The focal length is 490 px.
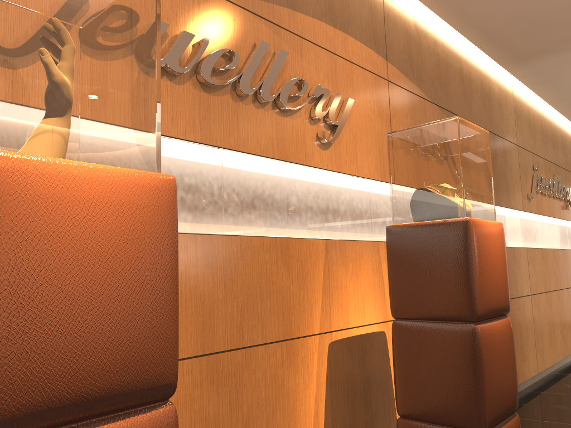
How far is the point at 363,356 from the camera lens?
2.94m

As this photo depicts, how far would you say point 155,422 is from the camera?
3.29 ft

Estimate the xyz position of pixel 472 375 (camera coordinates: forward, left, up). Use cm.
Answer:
(225, -85, -73)

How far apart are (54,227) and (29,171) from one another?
104 millimetres

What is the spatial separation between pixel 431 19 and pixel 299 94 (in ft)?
7.02

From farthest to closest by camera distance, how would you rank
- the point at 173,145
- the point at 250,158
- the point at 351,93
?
the point at 351,93 → the point at 250,158 → the point at 173,145

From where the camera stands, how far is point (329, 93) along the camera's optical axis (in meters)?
2.90

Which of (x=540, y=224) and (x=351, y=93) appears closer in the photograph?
(x=351, y=93)

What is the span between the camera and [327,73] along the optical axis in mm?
2972

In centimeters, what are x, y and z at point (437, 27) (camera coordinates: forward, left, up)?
(425, -131, 161)

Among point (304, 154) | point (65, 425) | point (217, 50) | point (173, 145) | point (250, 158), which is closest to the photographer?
point (65, 425)

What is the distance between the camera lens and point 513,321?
16.0 ft

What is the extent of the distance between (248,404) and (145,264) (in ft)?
4.78

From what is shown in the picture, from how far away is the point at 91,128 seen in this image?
999 mm

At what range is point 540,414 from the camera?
4.19 metres

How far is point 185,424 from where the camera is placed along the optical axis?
1.99 meters

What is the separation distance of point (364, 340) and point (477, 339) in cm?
84

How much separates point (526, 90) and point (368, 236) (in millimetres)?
4063

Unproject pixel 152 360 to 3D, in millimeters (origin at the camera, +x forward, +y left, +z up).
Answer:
(1001, 269, -297)

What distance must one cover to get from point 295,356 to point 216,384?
20.4 inches

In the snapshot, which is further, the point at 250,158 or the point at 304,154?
the point at 304,154

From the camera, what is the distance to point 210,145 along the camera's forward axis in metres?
2.24

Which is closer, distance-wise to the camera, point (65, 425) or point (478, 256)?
point (65, 425)
